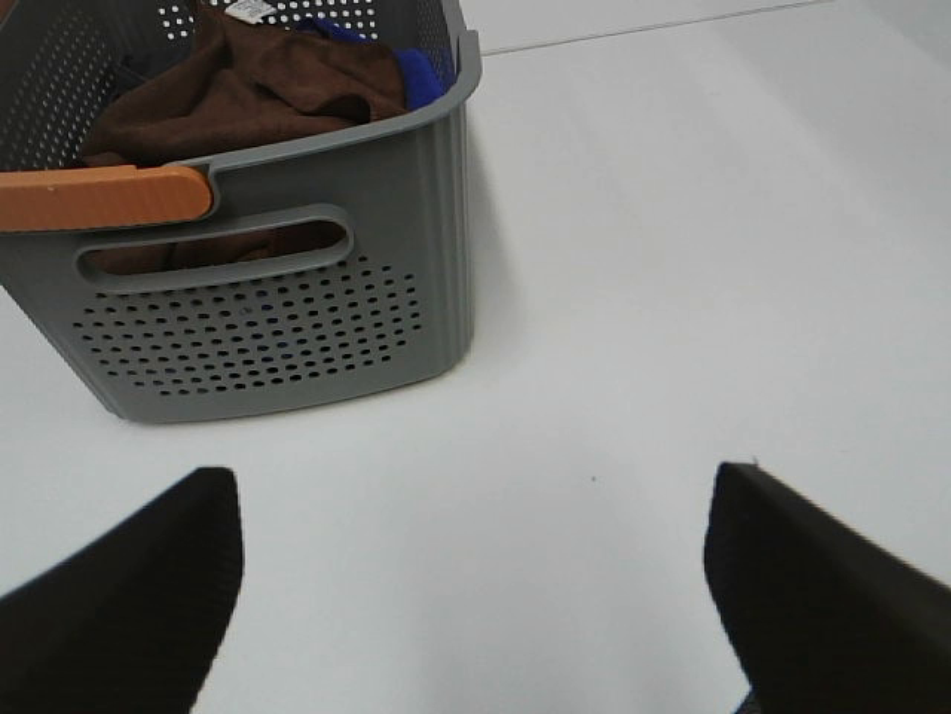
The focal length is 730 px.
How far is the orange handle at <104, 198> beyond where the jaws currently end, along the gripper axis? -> Approx. 190 millimeters.
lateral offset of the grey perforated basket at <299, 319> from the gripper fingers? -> Left by 85 millimeters.
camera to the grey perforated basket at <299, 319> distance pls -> Approx. 376 millimeters.
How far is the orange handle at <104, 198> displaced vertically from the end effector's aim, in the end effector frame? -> Up by 16 millimeters.
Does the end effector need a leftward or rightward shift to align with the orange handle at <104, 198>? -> Left.
